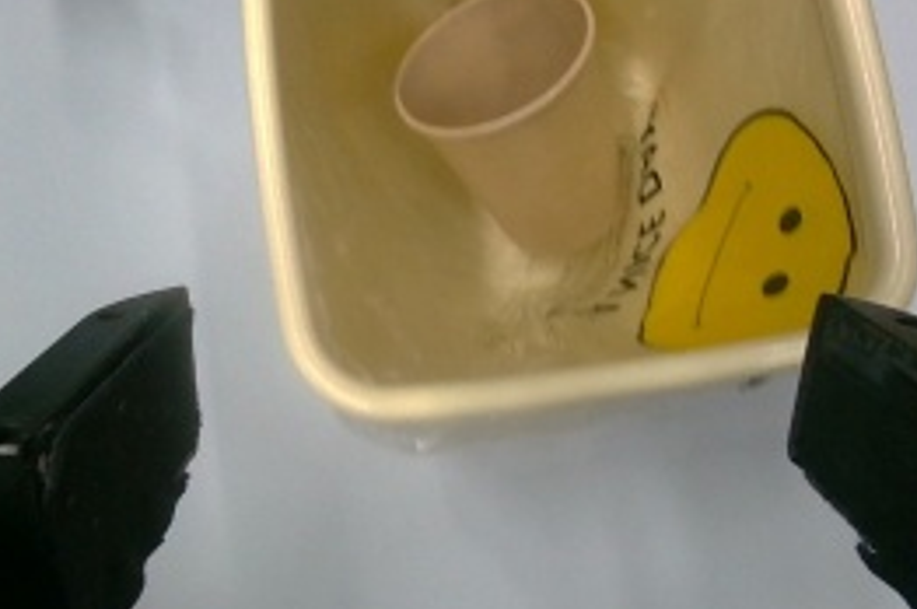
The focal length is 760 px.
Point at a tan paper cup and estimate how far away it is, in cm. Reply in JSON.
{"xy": [519, 117], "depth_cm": 23.4}
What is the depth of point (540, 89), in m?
0.291
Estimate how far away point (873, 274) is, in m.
0.186
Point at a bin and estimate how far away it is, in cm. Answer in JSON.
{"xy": [852, 141], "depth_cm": 19.5}
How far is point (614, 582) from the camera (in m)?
0.321
